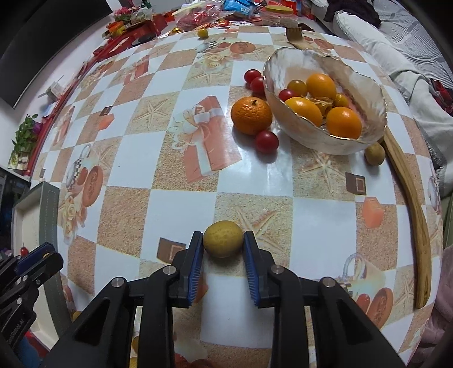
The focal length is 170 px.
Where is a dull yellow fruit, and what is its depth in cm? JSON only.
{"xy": [223, 238], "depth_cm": 10.8}
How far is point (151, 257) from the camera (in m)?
0.136
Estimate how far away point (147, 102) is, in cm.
19.5
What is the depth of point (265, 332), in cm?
10.3
